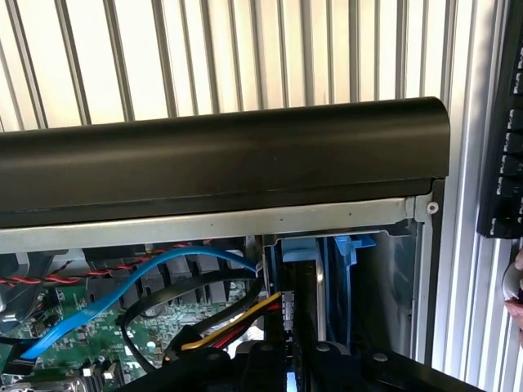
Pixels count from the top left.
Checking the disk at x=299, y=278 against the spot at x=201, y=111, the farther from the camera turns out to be the spot at x=201, y=111.
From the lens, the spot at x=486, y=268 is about 327mm away.
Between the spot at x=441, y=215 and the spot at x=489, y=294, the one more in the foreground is the spot at x=441, y=215.
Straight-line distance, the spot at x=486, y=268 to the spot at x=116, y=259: 347mm.
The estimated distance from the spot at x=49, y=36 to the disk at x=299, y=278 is 288mm.
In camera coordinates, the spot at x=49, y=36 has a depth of 269mm.
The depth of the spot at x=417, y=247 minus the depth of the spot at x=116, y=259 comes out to -67mm.
